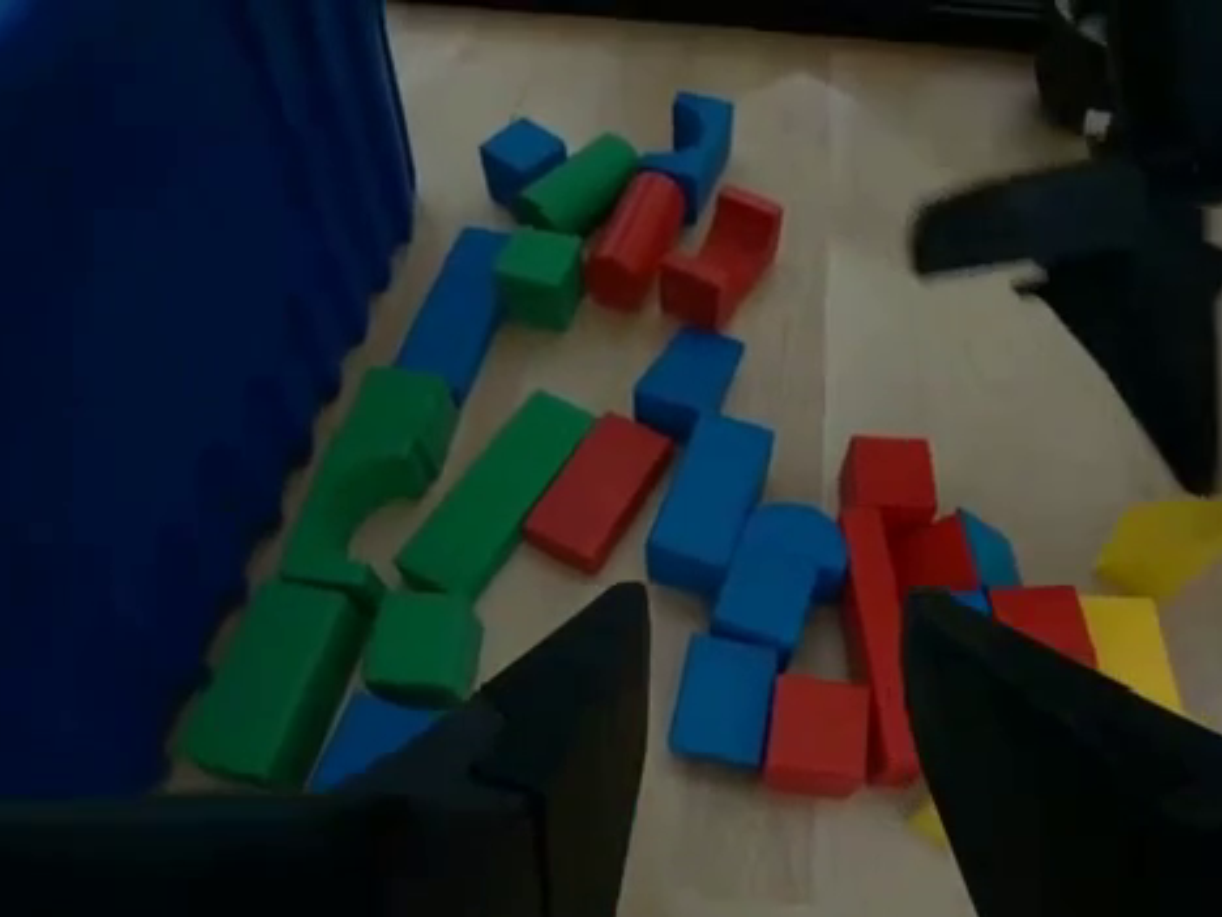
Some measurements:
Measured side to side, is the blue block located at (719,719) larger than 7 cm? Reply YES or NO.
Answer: NO
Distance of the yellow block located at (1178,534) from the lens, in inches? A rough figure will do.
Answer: 12 in.
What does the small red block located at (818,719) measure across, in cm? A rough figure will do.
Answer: Around 3 cm, I'd say.
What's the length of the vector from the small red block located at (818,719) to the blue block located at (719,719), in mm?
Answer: I get 31 mm.
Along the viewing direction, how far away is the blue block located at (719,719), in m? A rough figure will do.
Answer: 0.27 m from the camera.
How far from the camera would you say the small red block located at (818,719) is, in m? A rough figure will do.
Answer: About 0.26 m.
